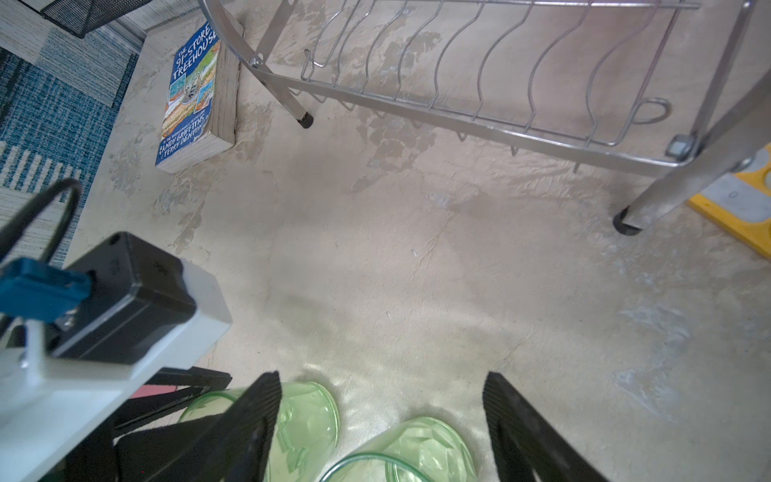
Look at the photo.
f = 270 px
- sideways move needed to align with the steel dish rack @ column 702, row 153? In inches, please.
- 5 in right.
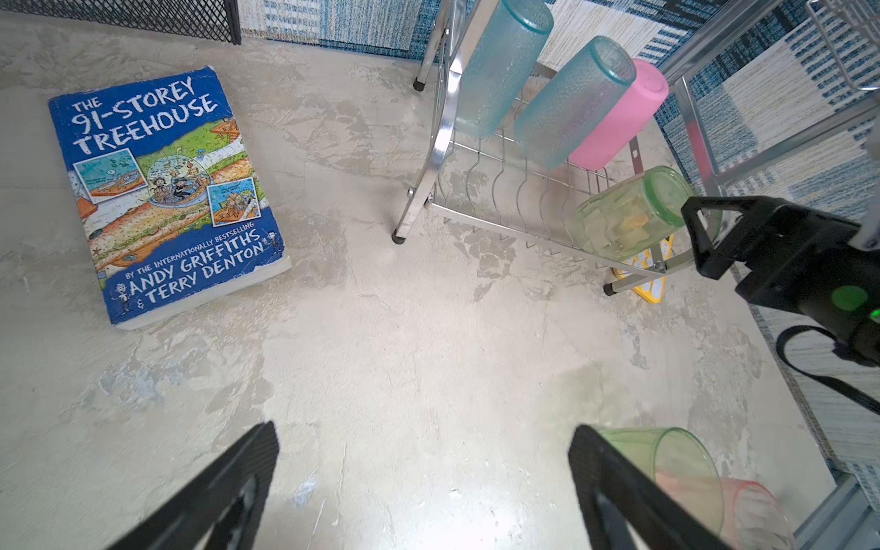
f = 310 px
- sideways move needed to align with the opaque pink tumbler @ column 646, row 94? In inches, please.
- 10 in right.
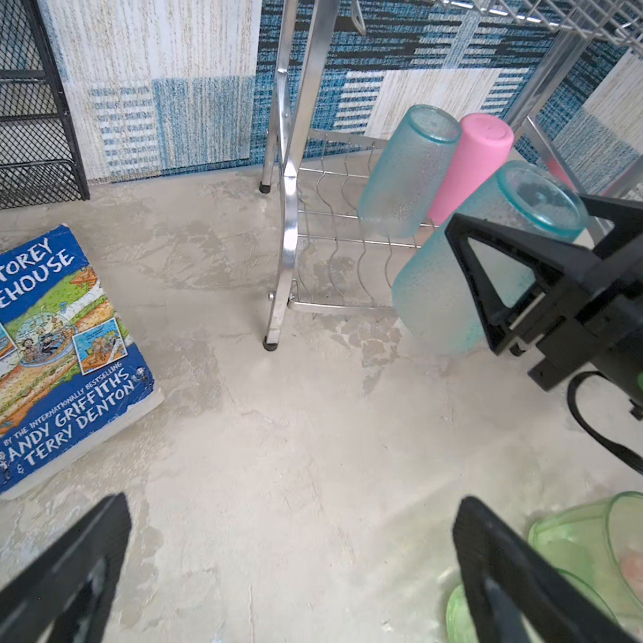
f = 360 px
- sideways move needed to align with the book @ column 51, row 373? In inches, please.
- 8 in left.
